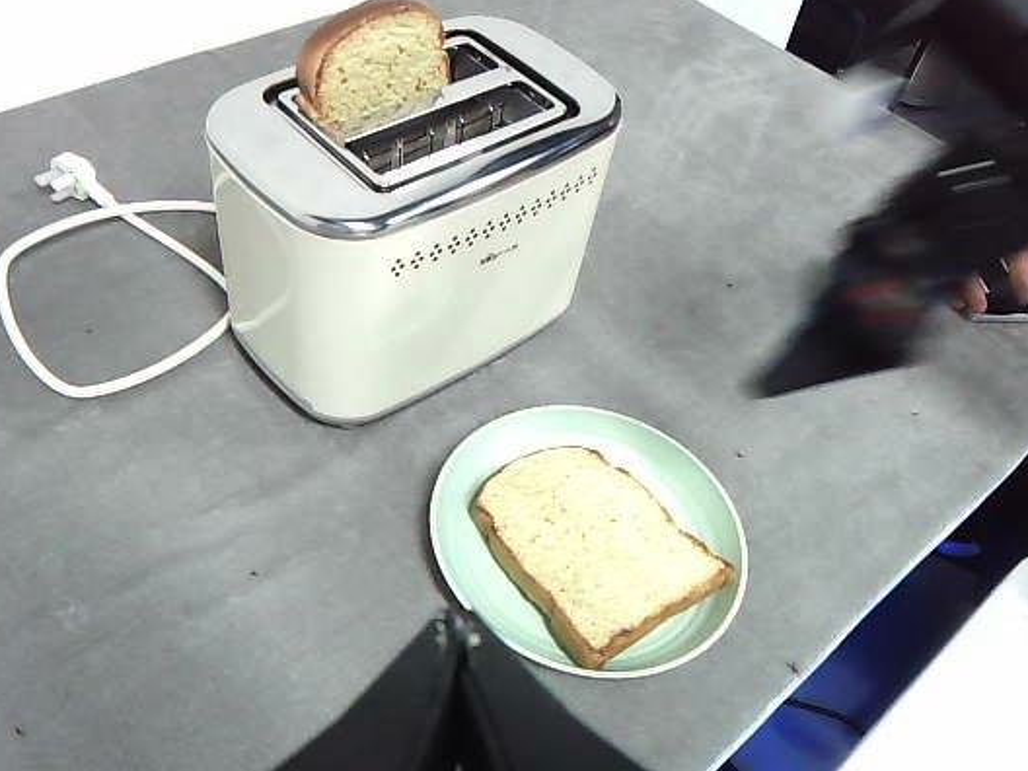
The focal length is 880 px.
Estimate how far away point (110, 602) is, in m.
0.514
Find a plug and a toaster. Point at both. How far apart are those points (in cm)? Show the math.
Plug: at (69, 178), depth: about 70.6 cm
Toaster: at (405, 265), depth: about 49.5 cm
Difference in the image plane: about 30.2 cm
Depth difference = 70.6 - 49.5 = 21.1 cm
Total distance = sqrt(difference in the image plane^2 + depth difference^2) = sqrt(30.2^2 + 21.1^2) = 36.8 cm
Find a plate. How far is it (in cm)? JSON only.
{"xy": [472, 470], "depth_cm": 58.7}
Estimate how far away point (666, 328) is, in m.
0.700
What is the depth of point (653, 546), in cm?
54.6
